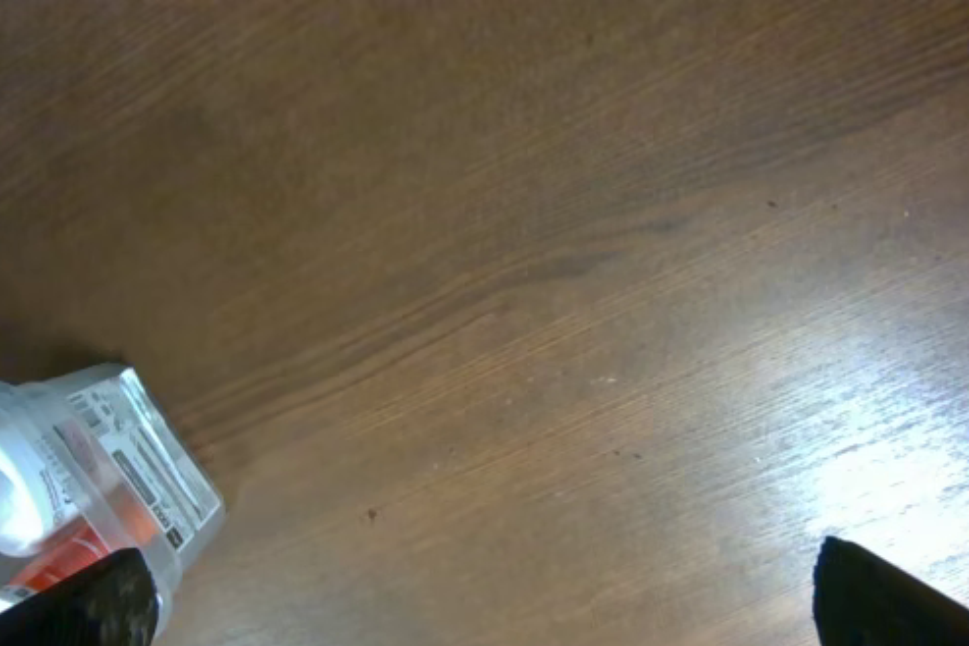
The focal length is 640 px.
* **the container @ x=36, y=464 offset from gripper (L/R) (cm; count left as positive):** +17.7
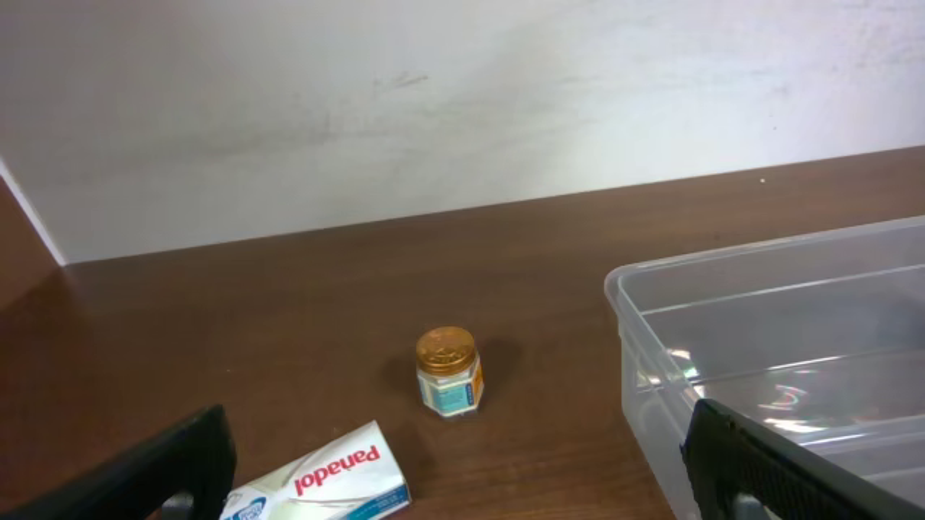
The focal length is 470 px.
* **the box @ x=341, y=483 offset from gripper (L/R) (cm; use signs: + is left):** +6.6
